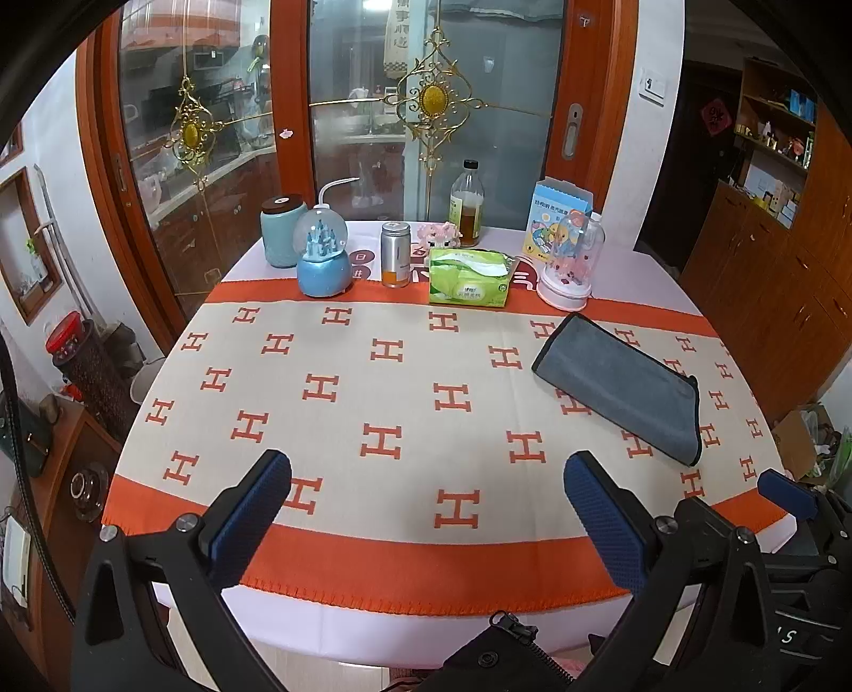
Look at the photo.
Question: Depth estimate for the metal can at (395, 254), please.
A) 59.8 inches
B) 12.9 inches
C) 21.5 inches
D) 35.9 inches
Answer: C

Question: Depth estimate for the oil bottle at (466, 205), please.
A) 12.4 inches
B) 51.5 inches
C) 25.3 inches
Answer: C

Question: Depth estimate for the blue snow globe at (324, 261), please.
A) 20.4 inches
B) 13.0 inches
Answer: A

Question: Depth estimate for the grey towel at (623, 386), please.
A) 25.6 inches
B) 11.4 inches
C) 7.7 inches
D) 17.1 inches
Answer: D

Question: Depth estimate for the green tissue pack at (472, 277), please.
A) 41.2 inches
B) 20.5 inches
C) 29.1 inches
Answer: B

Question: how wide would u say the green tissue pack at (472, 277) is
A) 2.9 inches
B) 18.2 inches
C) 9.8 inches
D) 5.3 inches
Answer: D

